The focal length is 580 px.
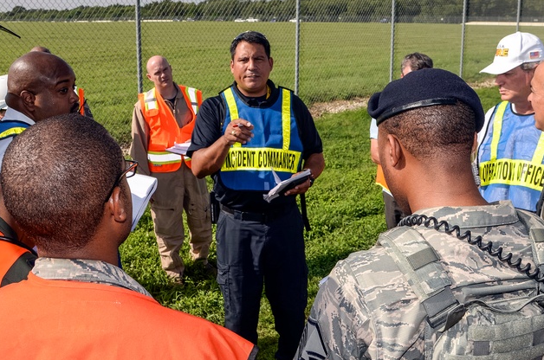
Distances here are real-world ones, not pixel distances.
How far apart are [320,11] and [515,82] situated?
840 cm

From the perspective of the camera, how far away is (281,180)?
145 inches

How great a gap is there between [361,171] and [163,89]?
379cm

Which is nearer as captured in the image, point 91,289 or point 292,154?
point 91,289

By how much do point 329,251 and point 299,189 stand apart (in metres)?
2.34

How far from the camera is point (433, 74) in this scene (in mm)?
1760

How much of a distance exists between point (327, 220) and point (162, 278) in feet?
6.85

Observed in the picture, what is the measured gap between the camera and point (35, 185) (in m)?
1.47

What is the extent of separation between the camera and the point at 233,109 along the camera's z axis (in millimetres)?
3742

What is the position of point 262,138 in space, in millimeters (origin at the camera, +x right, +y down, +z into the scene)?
(-60, -265, 3709)

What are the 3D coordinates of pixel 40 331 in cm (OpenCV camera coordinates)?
(-50, 33, 126)

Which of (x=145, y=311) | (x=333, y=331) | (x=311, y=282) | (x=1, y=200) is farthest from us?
(x=311, y=282)

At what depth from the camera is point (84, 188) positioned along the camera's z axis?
4.82 ft

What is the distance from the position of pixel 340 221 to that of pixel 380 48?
65.7 feet

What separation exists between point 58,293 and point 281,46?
19.9 m

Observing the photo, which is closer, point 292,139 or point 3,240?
point 3,240

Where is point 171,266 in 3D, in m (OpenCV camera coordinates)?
(-0.93, 0.79, 5.37)

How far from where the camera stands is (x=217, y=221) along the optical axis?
386 centimetres

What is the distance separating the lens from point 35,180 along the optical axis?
1.47m

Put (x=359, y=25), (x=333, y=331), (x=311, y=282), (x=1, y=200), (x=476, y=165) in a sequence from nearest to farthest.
(x=333, y=331), (x=1, y=200), (x=476, y=165), (x=311, y=282), (x=359, y=25)

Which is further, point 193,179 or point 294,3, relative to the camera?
point 294,3

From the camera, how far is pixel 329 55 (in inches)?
930

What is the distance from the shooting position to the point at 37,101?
2937 mm
